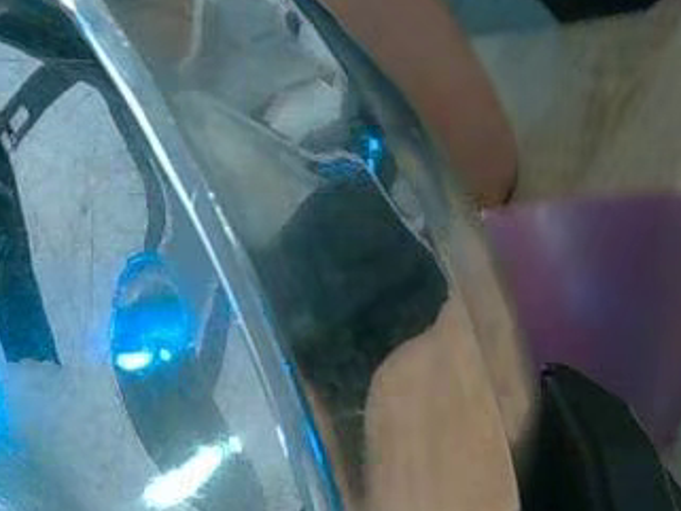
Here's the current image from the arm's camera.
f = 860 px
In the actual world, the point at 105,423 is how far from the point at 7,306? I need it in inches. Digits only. 1.1
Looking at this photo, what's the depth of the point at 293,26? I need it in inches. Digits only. 3.0
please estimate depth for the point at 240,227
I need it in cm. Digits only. 6.0
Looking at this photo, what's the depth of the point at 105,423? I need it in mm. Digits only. 150
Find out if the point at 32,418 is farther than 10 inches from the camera No
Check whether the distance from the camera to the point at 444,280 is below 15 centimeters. Yes
